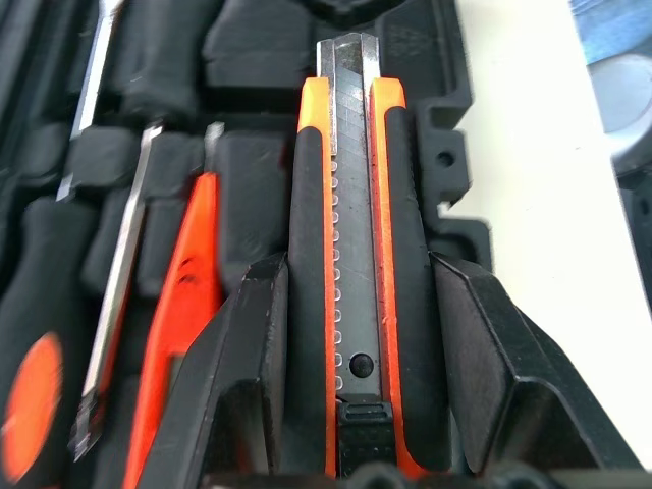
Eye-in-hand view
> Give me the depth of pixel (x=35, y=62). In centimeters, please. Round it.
13
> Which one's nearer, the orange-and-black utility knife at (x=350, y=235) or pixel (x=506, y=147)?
orange-and-black utility knife at (x=350, y=235)
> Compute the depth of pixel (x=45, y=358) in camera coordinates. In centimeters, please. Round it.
10
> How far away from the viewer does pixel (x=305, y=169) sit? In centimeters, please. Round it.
10
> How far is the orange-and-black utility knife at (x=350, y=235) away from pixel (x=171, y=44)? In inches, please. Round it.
4
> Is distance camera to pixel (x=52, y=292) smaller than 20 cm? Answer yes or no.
Yes
